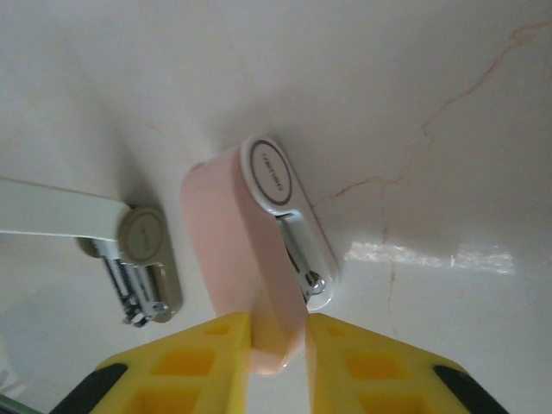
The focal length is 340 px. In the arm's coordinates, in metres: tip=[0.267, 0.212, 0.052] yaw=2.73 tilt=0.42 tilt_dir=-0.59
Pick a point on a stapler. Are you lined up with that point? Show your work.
Stapler: pixel (267, 262)
Going straight down, the gripper lands at: (279, 328)
Error right in the image ≈ -0.006 m
Error up in the image ≈ 0.018 m
Image right, in the arm's axes = (cos(yaw), sin(yaw)) = (cos(2.73), sin(2.73)) = (-0.916, 0.400)
Image up, in the arm's axes = (-sin(yaw), cos(yaw)) = (-0.400, -0.916)
Move = error right * image right + error up * image up = -0.006 * (-0.916, 0.400) + 0.018 * (-0.400, -0.916) = (-0.002, -0.019) m
Goal = tip + move = (0.267, 0.212) + (-0.002, -0.019) = (0.265, 0.193) m
Length of the move = sqrt((-0.002)^2 + (-0.019)^2) = 0.019 m
Lined up (within 0.02 m)? 0.019 < 0.02, so yes
